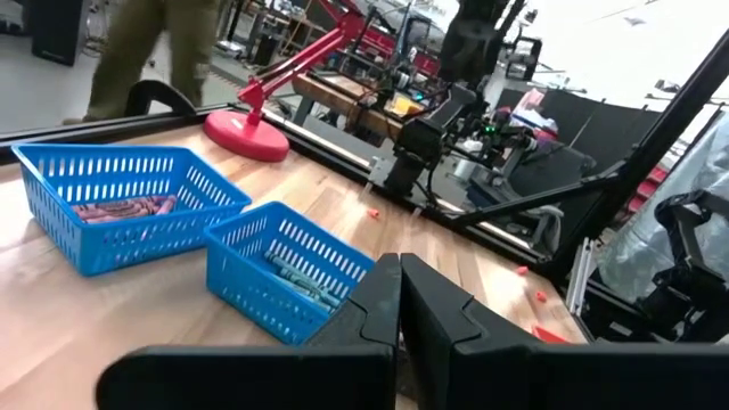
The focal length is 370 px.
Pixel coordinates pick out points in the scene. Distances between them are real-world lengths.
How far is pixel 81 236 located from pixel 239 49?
247.56 inches

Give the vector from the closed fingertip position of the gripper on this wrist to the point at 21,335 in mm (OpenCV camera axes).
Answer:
(-217, 57, 109)

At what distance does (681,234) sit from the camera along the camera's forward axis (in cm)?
72.3

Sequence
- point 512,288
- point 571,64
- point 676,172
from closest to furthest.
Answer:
point 512,288
point 676,172
point 571,64

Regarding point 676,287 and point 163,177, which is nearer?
point 163,177

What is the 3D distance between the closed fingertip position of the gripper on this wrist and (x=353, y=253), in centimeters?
26.6

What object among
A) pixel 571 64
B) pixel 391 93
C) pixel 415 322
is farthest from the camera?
pixel 571 64

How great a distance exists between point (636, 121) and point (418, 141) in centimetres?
337.9

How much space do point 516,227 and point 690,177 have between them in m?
1.095

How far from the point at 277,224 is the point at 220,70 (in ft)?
16.819

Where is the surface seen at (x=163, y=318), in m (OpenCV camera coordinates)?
(-0.152, 0.082, 0.274)

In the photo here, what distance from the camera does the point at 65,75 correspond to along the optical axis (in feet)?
8.886

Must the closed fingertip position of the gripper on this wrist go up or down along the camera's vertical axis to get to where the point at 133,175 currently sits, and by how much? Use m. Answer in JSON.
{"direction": "up", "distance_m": 0.051}

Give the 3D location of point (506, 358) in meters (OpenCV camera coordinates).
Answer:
(0.017, 0.018, 0.044)

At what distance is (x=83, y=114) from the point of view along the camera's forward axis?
2.333m

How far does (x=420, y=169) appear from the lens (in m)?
0.712

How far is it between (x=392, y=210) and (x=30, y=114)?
2443 mm

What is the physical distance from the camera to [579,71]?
4472mm

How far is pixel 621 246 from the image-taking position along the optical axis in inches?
97.27

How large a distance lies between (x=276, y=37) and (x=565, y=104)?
13.642 ft

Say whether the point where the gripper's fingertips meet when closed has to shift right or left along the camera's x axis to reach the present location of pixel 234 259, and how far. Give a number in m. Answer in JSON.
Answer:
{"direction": "left", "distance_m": 0.113}

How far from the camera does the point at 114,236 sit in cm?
26.6

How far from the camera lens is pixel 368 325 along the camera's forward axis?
6.4 cm

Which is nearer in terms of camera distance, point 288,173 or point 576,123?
point 288,173

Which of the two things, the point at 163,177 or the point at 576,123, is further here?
the point at 576,123

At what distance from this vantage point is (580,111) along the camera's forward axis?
3879 mm

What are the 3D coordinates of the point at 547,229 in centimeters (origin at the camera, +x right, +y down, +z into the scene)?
(121.8, 14.5, 247.9)
